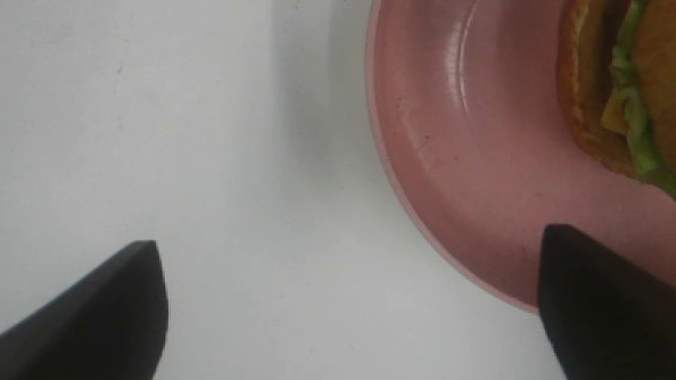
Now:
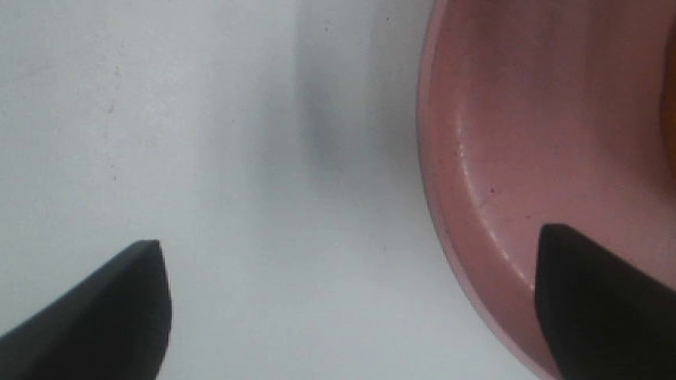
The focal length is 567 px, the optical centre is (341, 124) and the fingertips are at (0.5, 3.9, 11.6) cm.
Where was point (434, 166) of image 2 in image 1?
[380, 116]
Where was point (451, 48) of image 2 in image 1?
[391, 21]
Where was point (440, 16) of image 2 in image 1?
out of view
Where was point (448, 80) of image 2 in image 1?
[389, 48]
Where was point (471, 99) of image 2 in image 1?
[409, 64]
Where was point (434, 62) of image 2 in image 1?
[377, 31]
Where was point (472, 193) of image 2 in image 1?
[412, 139]
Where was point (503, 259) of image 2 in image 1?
[439, 193]
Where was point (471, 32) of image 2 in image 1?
[407, 8]
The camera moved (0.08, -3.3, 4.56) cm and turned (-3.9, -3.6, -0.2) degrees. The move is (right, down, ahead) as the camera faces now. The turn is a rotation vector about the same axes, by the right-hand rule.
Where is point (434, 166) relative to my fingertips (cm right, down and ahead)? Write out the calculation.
Same point in image 1: (380, 116)
Lens distortion: small
With the camera's turn undone = (380, 116) rotated by (3.9, 3.6, 0.2) degrees = (416, 77)
Shift in y = 77 - 166 = -89 px
Pixels from centre = 77 - 124 = -47 px
Depth = (focal length * move down - pixels from centre * move ahead) / shift = (567 * (-3.3) - (-47) * 4.56) / (-89) = (-1871.1 - (-214.32)) / (-89) = -1656.78 / (-89) = 18.6 cm
Right of the camera = (x - centre x) * depth / focal length = (434 - 341) * 18.6 / 567 = 3.1 cm
Down from the camera = (y - centre y) * depth / focal length = (166 - 124) * 18.6 / 567 = 1.4 cm
Offset = (right, down, depth) - fingertips = (3.1, 1.4, 18.6) - (0.5, 3.9, 11.6) = (2.6, -2.5, 7.0) cm
Between the fingers? no
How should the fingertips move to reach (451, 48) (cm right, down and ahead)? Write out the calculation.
Same point in image 1: (391, 21)
Lens distortion: small
With the camera's turn undone = (391, 21) rotated by (3.9, 3.6, 0.2) degrees = (429, -20)
Shift in y = -20 - 48 = -68 px
Pixels from centre = -20 - 124 = -144 px
Depth = (focal length * move down - pixels from centre * move ahead) / shift = (567 * (-3.3) - (-144) * 4.56) / (-68) = (-1871.1 - (-656.64)) / (-68) = -1214.46 / (-68) = 17.9 cm
Right of the camera = (x - centre x) * depth / focal length = (451 - 341) * 17.9 / 567 = 3.5 cm
Down from the camera = (y - centre y) * depth / focal length = (48 - 124) * 17.9 / 567 = -2.4 cm
Offset = (right, down, depth) - fingertips = (3.5, -2.4, 17.9) - (0.5, 3.9, 11.6) = (3.0, -6.3, 6.3) cm
Between the fingers? no
